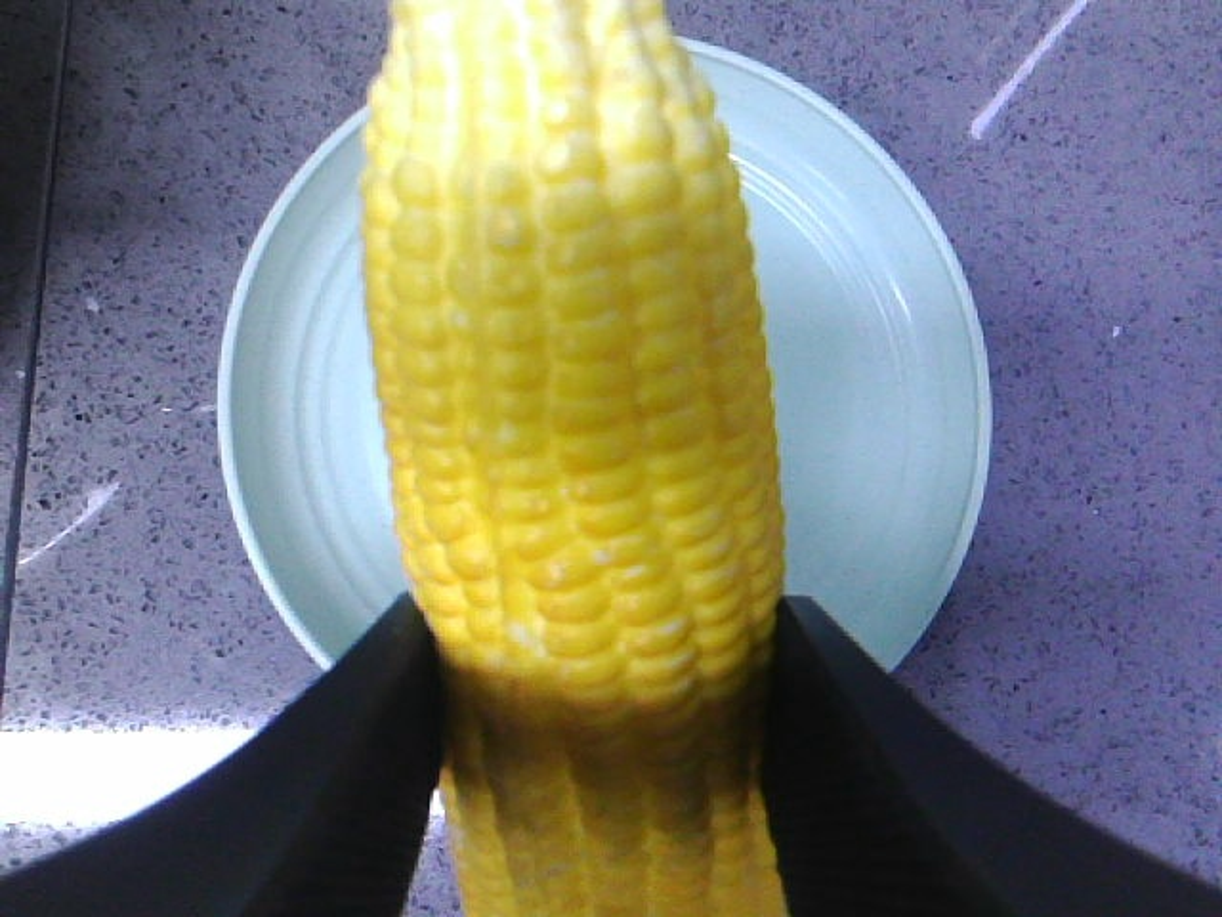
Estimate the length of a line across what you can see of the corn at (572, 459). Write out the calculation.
True span ≈ 4.2 cm
Edges: (395, 484), (773, 431)
Apparent span = √((773 − 395)² + (484 − 431)²) = 382 px
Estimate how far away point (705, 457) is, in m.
0.10
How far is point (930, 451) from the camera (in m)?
0.25
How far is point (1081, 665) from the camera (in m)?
0.27
